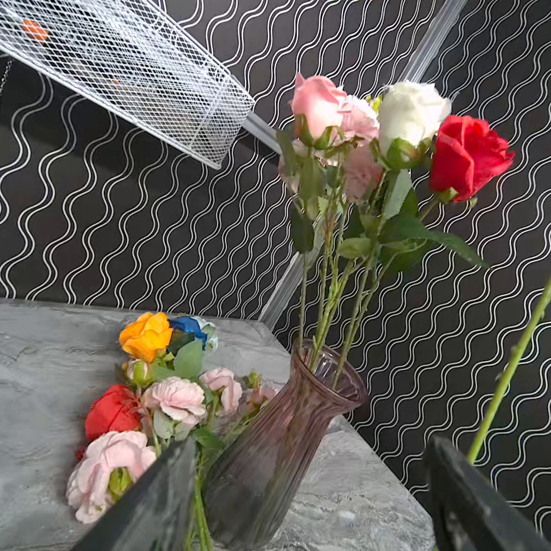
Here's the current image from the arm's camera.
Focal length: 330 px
Is the red bloom located at (474, 156) left or right of the gripper, and by how much (m)? Use a full sentence.
Answer:
Measured left/right from the fingertips, the red bloom located at (474, 156) sits 0.123 metres right.
Check the wrist cam and decide if the hand goes up or down to aim at the red bloom located at (474, 156). Use a full sentence.
Answer:
In this camera frame, the fingers aim at the red bloom located at (474, 156) once they move up.
Gripper-to-ribbed smoky-pink vase located at (255, 475) alignment offset, please. Report lengths in m. Use a full sentence.
Answer:
Depth aside, aligning with the ribbed smoky-pink vase located at (255, 475) needs a move of 0.058 metres left and 0.247 metres down.
Is the pale pink bloom located at (119, 450) leftward or rightward of the gripper? Use a full sentence.
Answer:
For alignment with the pale pink bloom located at (119, 450), the direction of travel is left.
Project the fingertip-to-ribbed smoky-pink vase located at (255, 475) vector onto the approach axis: how long is it (m)? Use a full sentence.
Answer:
Measured along the approach axis, the fingertips are short of the ribbed smoky-pink vase located at (255, 475) by 0.171 metres.
